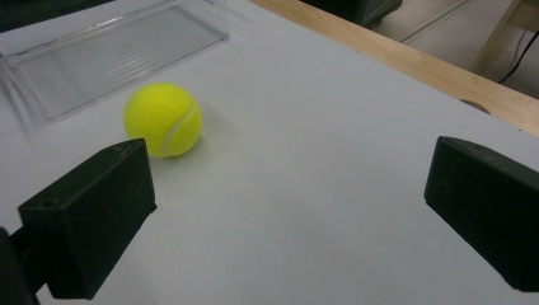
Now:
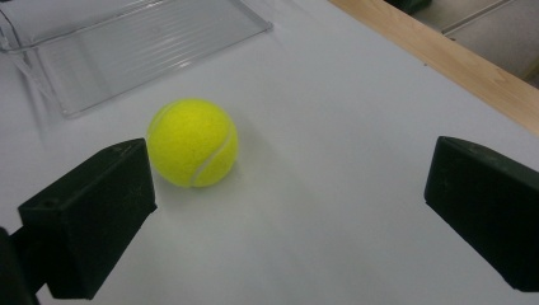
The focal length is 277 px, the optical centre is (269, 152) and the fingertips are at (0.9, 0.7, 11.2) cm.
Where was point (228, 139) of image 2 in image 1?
[192, 109]
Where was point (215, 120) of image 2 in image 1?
[180, 94]
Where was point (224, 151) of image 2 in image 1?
[189, 120]
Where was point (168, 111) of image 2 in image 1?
[140, 91]
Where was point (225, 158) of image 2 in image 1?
[191, 126]
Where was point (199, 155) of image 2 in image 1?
[168, 121]
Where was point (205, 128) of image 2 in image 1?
[171, 100]
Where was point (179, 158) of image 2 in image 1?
[151, 125]
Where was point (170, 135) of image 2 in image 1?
[142, 107]
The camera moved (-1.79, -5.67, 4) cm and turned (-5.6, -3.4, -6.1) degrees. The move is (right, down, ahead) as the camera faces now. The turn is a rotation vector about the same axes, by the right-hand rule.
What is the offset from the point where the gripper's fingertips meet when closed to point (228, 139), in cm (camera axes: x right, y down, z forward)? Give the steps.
Match in image 1: (192, 109)
Lens distortion: small
Corrected for the turn = (192, 109) rotated by (5.6, 3.4, 6.1) degrees = (214, 74)
Shift in y = 74 − 139 = -65 px
Pixels from centre = 74 − 152 = -78 px
Depth = (focal length × move down − pixels from centre × move ahead) ÷ shift = (277 × (-5.67) − (-78) × 4) ÷ (-65) = (-1570.59 − (-312)) ÷ (-65) = -1258.59 ÷ (-65) = 19.4 cm
Right of the camera = (x − centre x) × depth ÷ focal length = (228 − 269) × 19.4 ÷ 277 = -2.9 cm
Down from the camera = (y − centre y) × depth ÷ focal length = (139 − 152) × 19.4 ÷ 277 = -0.9 cm
From the fingertips = (right, down, depth) − fingertips = (-2.9, -0.9, 19.4) − (0.9, 0.7, 11.2) = (-3.8, -1.6, 8.2) cm
Between the fingers? no
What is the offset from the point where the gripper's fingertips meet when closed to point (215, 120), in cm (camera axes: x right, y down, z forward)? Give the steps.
Match in image 1: (180, 94)
Lens distortion: small
Corrected for the turn = (180, 94) rotated by (5.6, 3.4, 6.1) degrees = (204, 58)
Shift in y = 58 − 120 = -62 px
Pixels from centre = 58 − 152 = -94 px
Depth = (focal length × move down − pixels from centre × move ahead) ÷ shift = (277 × (-5.67) − (-94) × 4) ÷ (-62) = (-1570.59 − (-376)) ÷ (-62) = -1194.59 ÷ (-62) = 19.3 cm
Right of the camera = (x − centre x) × depth ÷ focal length = (215 − 269) × 19.3 ÷ 277 = -3.8 cm
Down from the camera = (y − centre y) × depth ÷ focal length = (120 − 152) × 19.3 ÷ 277 = -2.2 cm
From the fingertips = (right, down, depth) − fingertips = (-3.8, -2.2, 19.3) − (0.9, 0.7, 11.2) = (-4.7, -2.9, 8.1) cm
Between the fingers? no
